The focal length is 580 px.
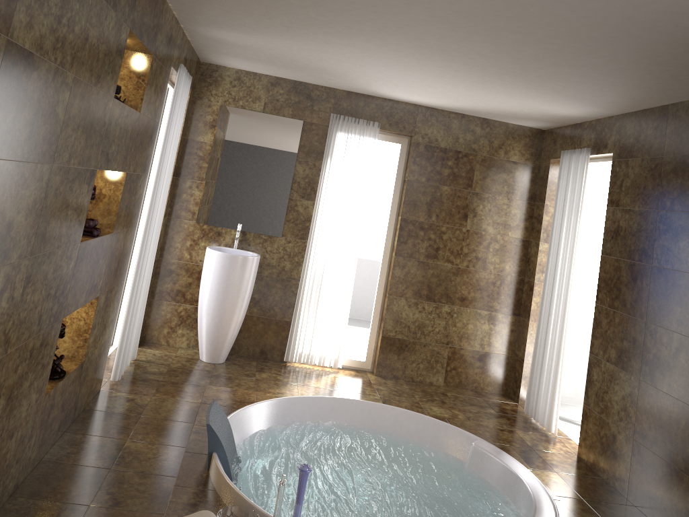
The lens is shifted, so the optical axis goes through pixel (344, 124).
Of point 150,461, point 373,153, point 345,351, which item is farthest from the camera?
point 345,351

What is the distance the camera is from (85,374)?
3.34 meters

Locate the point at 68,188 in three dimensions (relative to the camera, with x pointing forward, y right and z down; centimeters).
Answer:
(248, -118, 27)

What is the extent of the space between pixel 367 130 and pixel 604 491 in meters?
3.19

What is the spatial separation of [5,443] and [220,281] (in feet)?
7.94

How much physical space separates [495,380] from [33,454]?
13.0 ft

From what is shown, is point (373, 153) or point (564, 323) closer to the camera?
point (564, 323)

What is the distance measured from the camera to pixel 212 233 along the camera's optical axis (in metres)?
5.16

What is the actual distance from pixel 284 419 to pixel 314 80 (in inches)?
109

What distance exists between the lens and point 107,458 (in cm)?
295

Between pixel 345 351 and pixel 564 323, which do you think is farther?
pixel 345 351

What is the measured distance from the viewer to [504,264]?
547 centimetres

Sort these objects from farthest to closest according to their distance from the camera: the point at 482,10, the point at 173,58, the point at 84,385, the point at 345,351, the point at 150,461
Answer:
the point at 345,351 > the point at 173,58 > the point at 84,385 > the point at 150,461 > the point at 482,10

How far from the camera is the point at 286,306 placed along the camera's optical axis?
5.18m

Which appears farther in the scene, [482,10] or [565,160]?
[565,160]

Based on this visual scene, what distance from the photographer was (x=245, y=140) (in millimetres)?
5278

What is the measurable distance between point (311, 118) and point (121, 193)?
7.47ft

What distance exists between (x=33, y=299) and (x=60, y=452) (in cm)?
114

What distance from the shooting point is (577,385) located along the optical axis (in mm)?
5031

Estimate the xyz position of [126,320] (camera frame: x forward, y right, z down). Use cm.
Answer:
(399, -150, 134)

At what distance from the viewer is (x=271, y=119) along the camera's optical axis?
17.5 ft

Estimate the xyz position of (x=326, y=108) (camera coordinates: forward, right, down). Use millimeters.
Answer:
(5409, -166, -148)

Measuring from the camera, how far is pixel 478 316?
5.38m
